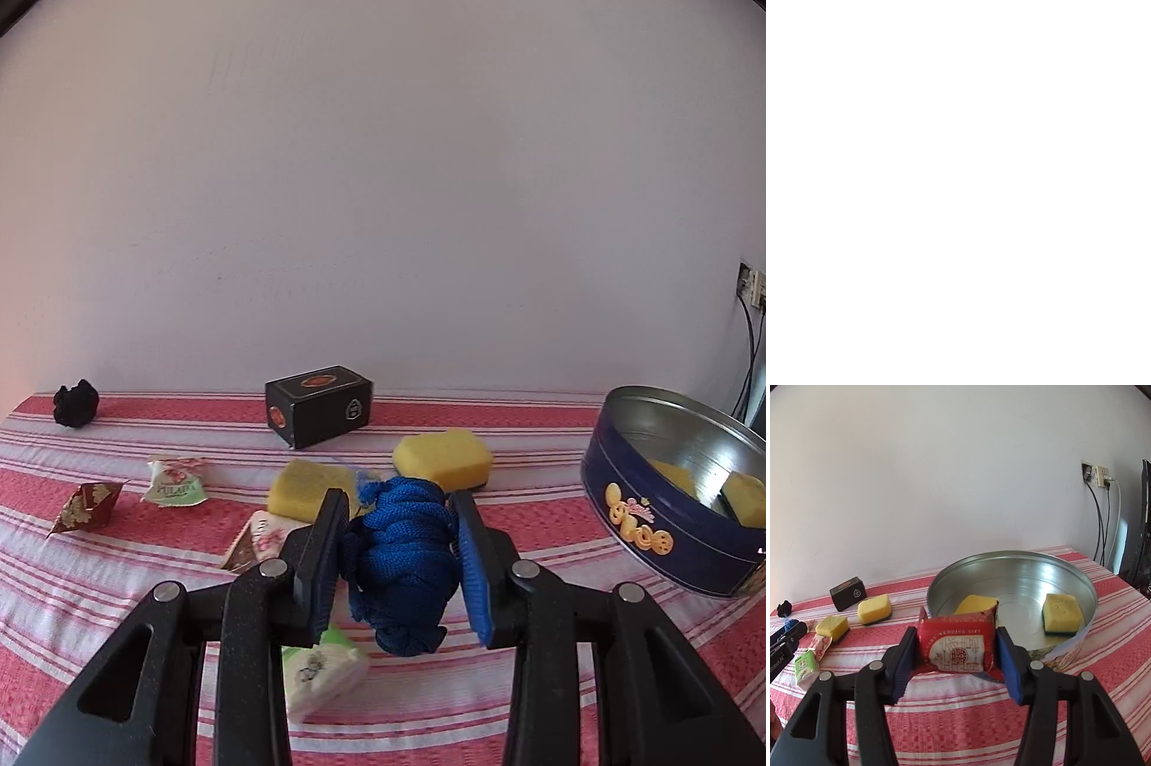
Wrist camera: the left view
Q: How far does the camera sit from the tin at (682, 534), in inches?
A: roughly 6.4 inches
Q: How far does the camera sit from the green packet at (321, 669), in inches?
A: roughly 4.5 inches
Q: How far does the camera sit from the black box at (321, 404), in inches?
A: roughly 12.2 inches
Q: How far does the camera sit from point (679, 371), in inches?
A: roughly 19.7 inches
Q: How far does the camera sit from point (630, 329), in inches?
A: roughly 17.8 inches
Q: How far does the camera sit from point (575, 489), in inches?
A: roughly 10.7 inches
